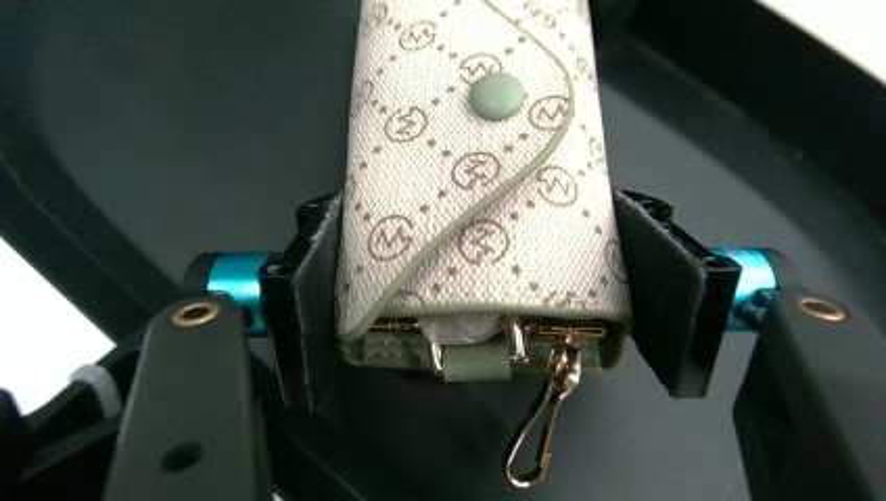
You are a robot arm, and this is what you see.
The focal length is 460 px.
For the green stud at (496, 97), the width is 0.011 m.
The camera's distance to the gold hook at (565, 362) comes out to 0.085 m.
